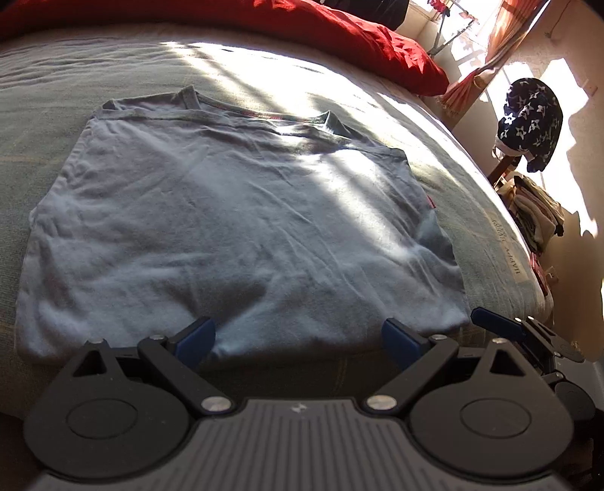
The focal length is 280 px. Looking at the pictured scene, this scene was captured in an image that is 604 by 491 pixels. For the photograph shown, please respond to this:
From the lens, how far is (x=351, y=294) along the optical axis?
193mm

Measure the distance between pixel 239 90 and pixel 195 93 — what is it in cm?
7.3

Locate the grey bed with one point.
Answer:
(45,125)

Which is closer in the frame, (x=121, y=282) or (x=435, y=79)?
(x=121, y=282)

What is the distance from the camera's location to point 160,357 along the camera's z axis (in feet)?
0.252

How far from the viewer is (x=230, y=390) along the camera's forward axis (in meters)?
0.145

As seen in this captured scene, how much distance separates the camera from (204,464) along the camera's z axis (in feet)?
0.127

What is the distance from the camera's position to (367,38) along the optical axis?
680mm

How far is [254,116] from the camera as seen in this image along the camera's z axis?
0.297m

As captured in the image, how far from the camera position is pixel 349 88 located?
1.695 ft

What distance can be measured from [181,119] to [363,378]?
28.2 centimetres

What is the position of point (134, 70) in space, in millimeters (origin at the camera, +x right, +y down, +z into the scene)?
(-238, -268, 291)

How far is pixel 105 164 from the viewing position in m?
0.174

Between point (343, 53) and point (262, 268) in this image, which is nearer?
point (262, 268)

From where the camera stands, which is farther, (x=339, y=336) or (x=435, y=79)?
(x=435, y=79)

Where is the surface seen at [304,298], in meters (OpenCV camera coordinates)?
(0.004, 0.027, 0.177)

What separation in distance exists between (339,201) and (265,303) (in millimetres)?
135

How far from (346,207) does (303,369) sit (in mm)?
153

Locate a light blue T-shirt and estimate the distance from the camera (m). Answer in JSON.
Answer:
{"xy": [242, 227], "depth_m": 0.194}
